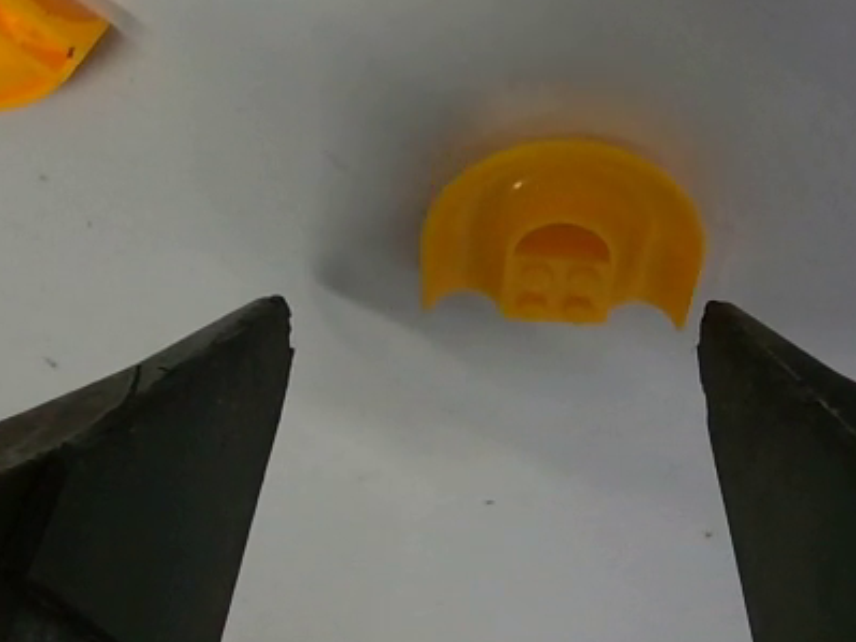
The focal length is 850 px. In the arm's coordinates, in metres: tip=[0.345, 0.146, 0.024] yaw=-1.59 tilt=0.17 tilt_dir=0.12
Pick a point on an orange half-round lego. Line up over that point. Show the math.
Orange half-round lego: pixel (563, 230)
Spot straight below the gripper: (491, 312)
Offset right in the picture ≈ 0.013 m
Offset up in the picture ≈ 0.015 m
Picture right, in the arm's axes = (cos(yaw), sin(yaw)) = (cos(-1.59), sin(-1.59)) = (-0.019, -1.000)
Picture up, in the arm's axes = (-sin(yaw), cos(yaw)) = (1.000, -0.019)
Move = offset right × picture right + offset up × picture up = 0.013 × (-0.019, -1.000) + 0.015 × (1.000, -0.019) = (0.015, -0.013) m
New position = tip + move = (0.345, 0.146) + (0.015, -0.013) = (0.360, 0.133) m
Distance to move = √(0.015² + (-0.013)²) = 0.01985 m
Lined up to begin with (within 0.02 m)? 0.01985 < 0.02, so yes
